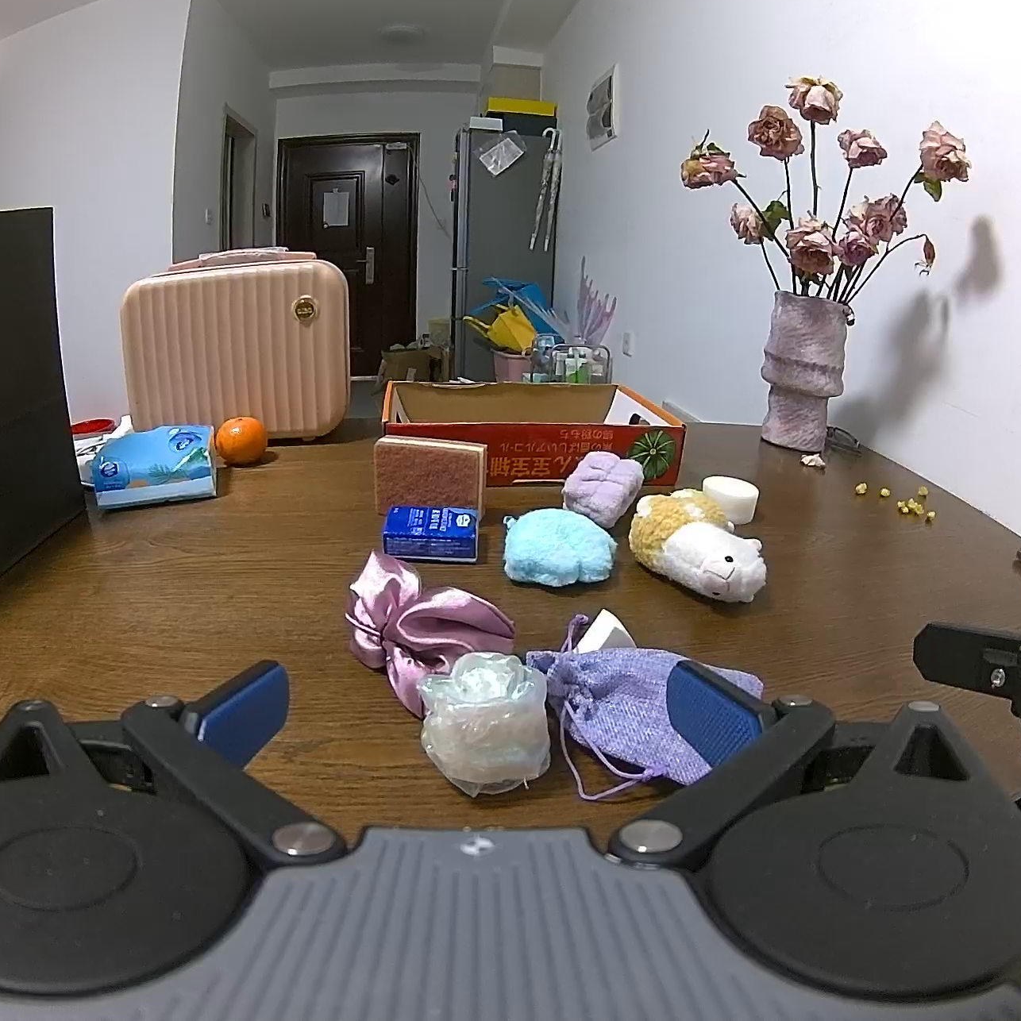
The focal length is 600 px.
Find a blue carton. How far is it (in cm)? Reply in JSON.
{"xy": [432, 535], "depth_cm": 46.2}
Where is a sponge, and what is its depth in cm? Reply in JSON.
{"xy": [414, 471], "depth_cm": 52.5}
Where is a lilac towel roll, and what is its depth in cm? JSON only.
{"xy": [603, 485], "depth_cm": 52.6}
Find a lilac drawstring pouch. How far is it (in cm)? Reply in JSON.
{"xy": [608, 696], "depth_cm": 29.2}
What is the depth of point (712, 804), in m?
0.066
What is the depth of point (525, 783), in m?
0.267
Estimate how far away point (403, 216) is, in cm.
442.5
